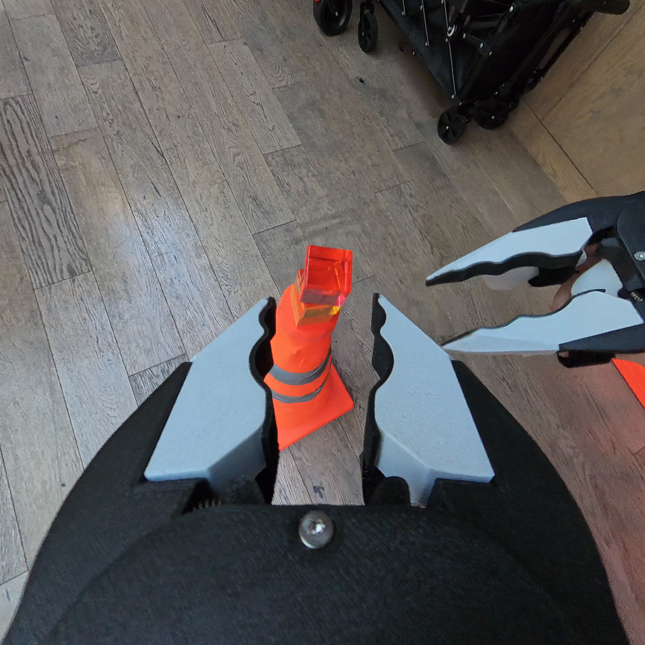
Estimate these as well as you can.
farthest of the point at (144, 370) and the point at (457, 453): The point at (144, 370)
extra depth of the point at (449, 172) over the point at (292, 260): 0.192m
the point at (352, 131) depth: 1.196m
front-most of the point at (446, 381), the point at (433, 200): The point at (446, 381)
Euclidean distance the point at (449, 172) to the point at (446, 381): 1.368m
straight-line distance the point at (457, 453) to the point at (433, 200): 1.263m
